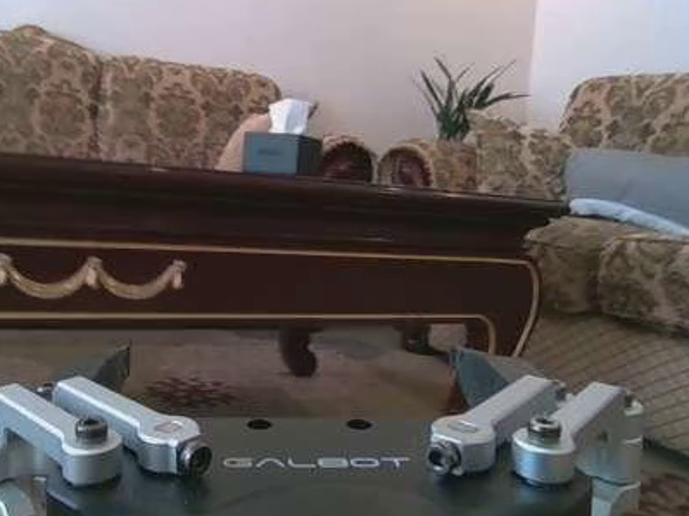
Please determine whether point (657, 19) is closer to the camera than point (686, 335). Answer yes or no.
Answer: No
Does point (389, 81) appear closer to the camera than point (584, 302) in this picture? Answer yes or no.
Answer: No
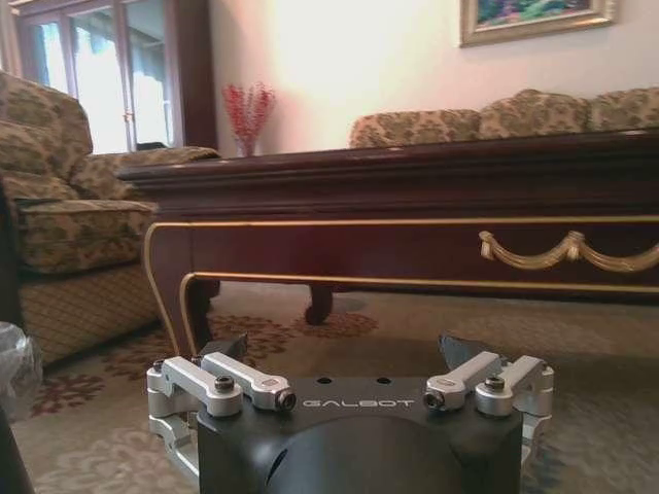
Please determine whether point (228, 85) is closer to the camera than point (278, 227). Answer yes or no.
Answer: No
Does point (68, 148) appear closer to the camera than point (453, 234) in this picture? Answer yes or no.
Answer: No
